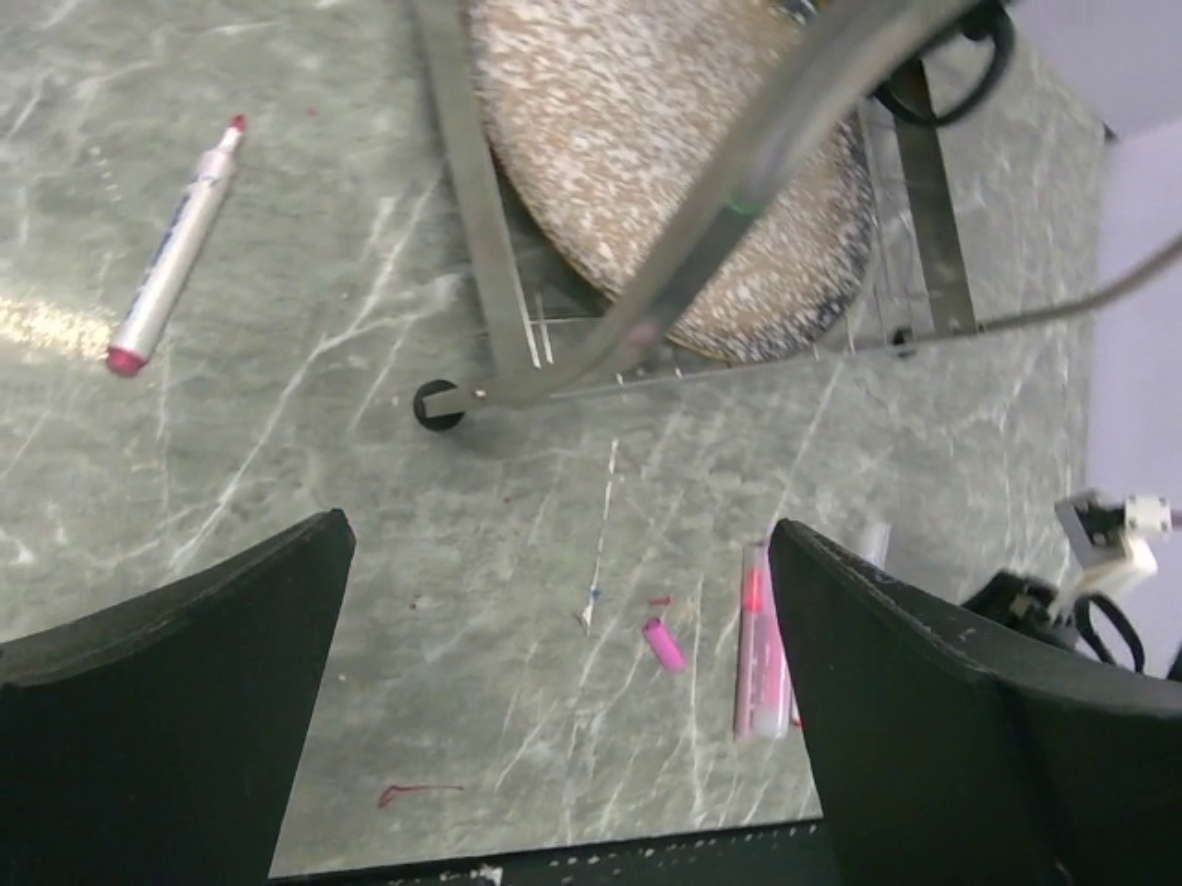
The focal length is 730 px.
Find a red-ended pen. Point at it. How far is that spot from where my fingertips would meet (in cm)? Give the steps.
Where the fingertips would meet: at (559, 533), depth ≈ 14.9 cm
Red-ended pen: at (137, 336), depth ≈ 26.2 cm
Ahead = object depth - fingertip depth = 26.2 - 14.9 = 11.3 cm
Right of the fingertips ≈ -15.9 cm
Down from the fingertips ≈ -5.8 cm
Total distance = √(ahead² + right² + down²) = √(11.3² + (-15.9)² + (-5.8)²) = 20.4 cm
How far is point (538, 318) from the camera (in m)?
0.355
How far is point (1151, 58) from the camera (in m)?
0.705
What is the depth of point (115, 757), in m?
0.076
